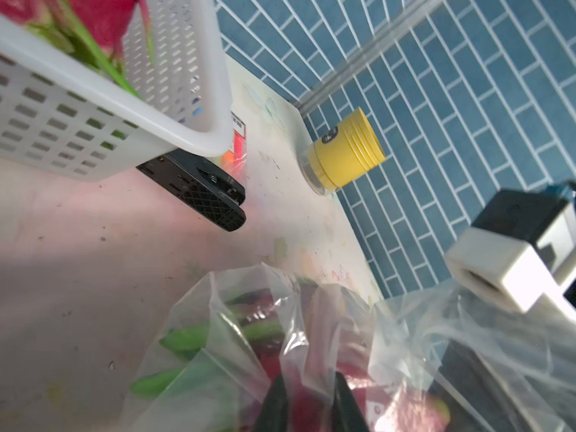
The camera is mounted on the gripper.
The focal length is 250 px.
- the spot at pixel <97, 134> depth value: 0.143 meters
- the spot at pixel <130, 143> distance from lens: 0.151 meters
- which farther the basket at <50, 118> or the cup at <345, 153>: the cup
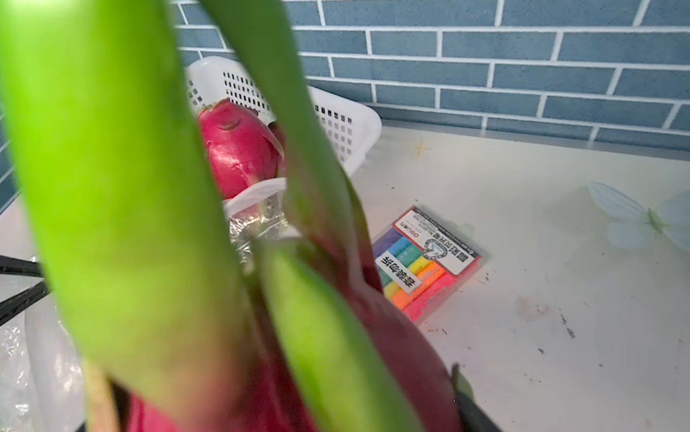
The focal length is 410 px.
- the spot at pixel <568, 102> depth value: 0.532 meters
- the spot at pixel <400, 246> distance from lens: 0.486 meters
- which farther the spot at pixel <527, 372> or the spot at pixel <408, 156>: the spot at pixel <408, 156>
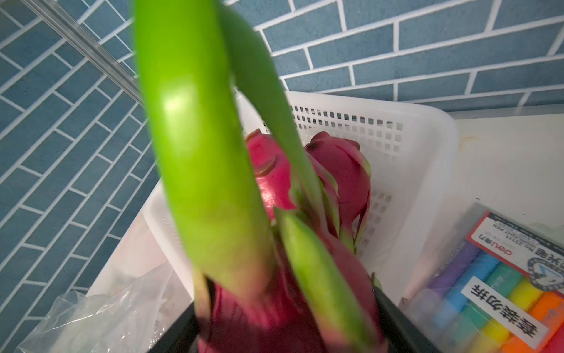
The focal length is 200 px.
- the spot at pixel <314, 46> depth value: 0.309 meters
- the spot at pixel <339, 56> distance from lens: 0.310 meters
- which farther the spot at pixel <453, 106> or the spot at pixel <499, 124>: the spot at pixel <453, 106>
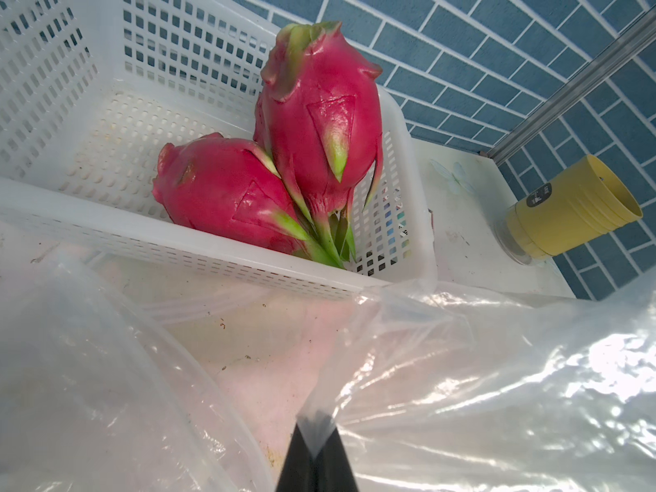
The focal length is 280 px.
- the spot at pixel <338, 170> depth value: 0.200 meters
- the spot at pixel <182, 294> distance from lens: 0.229 meters
